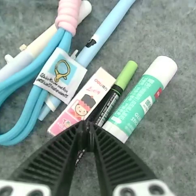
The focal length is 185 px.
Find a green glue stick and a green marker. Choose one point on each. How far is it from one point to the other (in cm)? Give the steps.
Green glue stick: at (139, 100), depth: about 13.2 cm
Green marker: at (115, 92), depth: about 14.0 cm
Difference across the image: about 1.7 cm
Depth difference = 14.0 - 13.2 = 0.8 cm
Distance = sqrt(difference across the image^2 + depth difference^2) = sqrt(1.7^2 + 0.8^2) = 1.9 cm
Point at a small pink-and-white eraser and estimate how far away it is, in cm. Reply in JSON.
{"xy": [83, 106], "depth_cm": 12.7}
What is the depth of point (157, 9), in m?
0.167
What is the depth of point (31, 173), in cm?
8.6
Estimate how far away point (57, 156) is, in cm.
9.4
